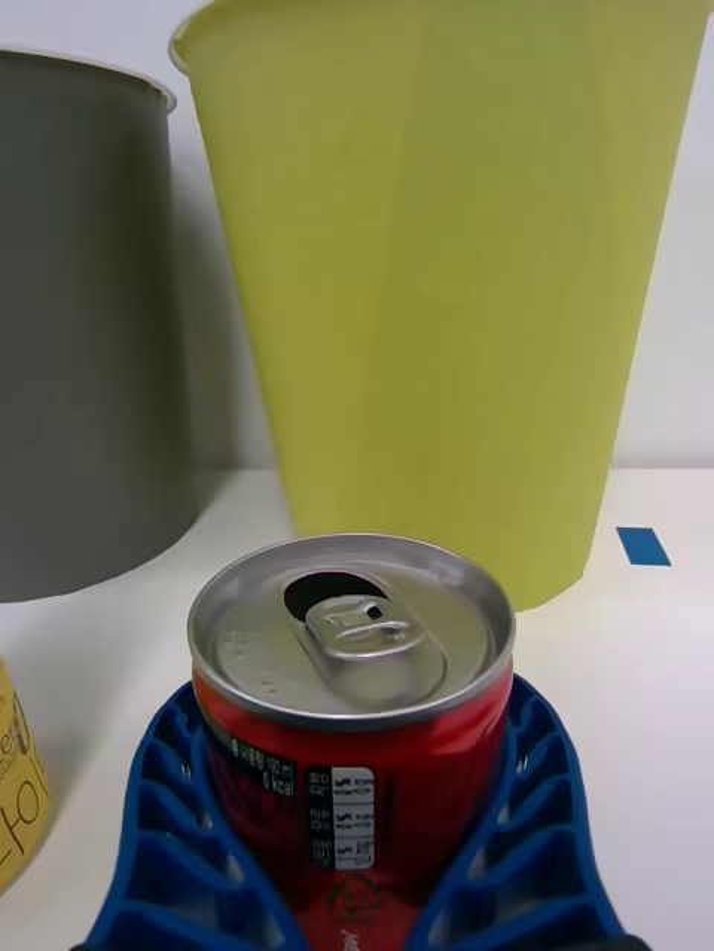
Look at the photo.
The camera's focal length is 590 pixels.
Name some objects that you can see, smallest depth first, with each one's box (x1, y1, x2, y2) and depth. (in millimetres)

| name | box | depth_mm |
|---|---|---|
| yellow trash bin | [173, 0, 711, 608] | 180 |
| gray trash bin | [0, 51, 195, 602] | 280 |
| blue tape piece | [617, 528, 671, 566] | 304 |

